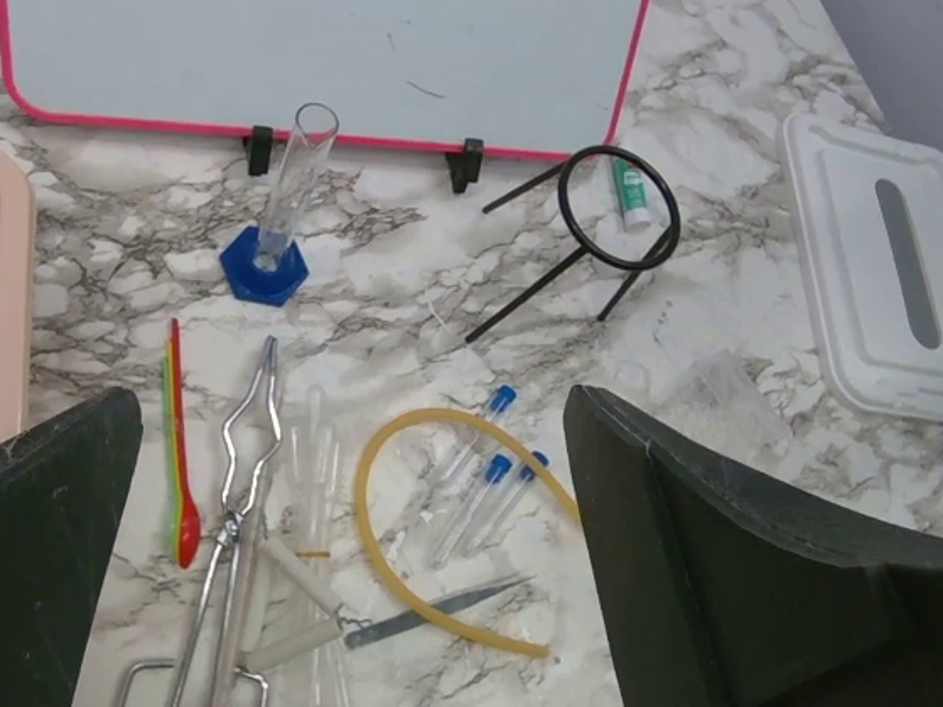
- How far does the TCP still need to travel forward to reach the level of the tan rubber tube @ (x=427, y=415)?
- ~16.9 centimeters.
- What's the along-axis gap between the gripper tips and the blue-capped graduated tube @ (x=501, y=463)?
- ~14.6 centimeters.
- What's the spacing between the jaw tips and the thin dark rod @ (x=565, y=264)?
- ~42.9 centimeters.
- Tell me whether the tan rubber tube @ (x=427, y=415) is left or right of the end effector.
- Right.
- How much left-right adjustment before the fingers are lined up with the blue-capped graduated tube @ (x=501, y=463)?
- Right 7.9 centimeters.
